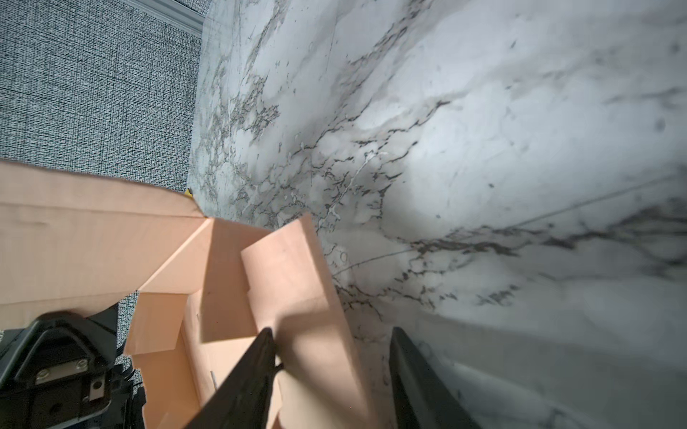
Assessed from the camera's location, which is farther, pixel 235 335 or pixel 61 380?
pixel 61 380

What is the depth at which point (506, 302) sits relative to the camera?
0.234 feet

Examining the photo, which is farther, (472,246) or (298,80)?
(298,80)

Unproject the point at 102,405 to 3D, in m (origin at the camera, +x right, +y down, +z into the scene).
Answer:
(-0.198, 0.158, 0.205)

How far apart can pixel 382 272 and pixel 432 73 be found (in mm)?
81

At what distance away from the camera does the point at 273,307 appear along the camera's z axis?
9.9 cm

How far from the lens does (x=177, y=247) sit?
13.5 centimetres

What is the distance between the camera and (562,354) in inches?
2.41

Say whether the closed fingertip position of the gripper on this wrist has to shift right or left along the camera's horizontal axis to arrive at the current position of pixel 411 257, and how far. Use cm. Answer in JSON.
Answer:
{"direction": "right", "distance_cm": 3.0}

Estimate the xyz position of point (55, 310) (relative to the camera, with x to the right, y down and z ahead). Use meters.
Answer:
(-0.200, 0.069, 0.172)

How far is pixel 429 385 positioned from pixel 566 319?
1.51 inches

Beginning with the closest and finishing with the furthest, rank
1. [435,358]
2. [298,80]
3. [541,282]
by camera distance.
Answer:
1. [541,282]
2. [435,358]
3. [298,80]

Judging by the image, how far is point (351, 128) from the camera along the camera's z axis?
0.435 feet

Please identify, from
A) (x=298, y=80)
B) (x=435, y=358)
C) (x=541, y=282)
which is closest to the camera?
(x=541, y=282)

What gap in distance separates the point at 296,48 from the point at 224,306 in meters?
0.185

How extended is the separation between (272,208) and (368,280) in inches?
4.79

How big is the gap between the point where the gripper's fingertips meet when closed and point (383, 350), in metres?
0.024

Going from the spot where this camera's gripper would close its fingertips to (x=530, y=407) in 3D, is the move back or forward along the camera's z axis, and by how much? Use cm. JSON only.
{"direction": "back", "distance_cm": 3.0}

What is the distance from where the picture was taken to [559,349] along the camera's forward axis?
0.202ft

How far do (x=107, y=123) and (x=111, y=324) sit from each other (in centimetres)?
61.7

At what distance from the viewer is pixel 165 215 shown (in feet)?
0.345

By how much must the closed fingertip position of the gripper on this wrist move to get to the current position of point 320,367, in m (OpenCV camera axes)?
(-0.006, 0.001, -0.011)

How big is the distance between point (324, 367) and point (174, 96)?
0.826 metres

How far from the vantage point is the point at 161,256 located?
0.464ft

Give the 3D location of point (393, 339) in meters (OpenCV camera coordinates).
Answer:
(0.022, 0.046, 0.090)

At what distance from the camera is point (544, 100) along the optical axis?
0.068 meters

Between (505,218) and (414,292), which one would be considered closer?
(505,218)
